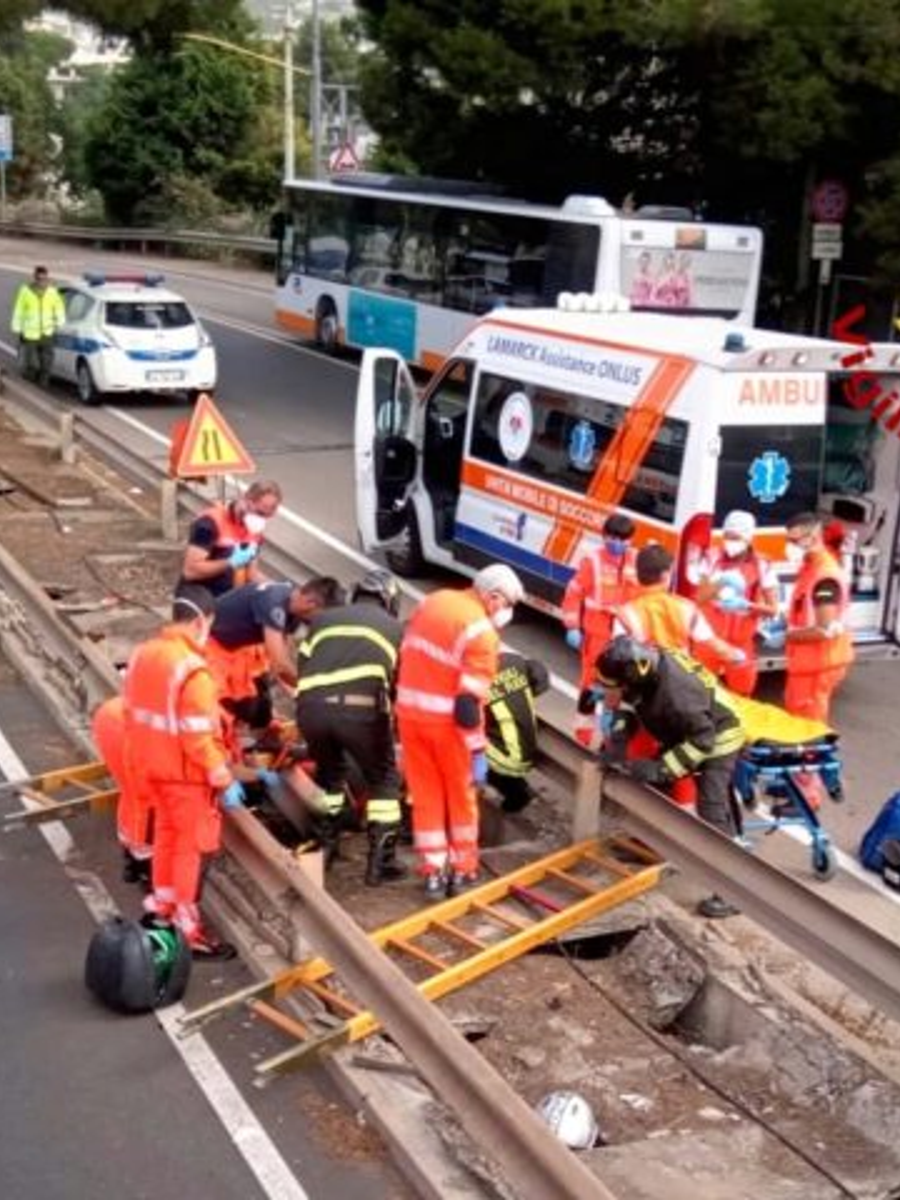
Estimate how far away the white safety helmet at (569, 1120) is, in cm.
569.1
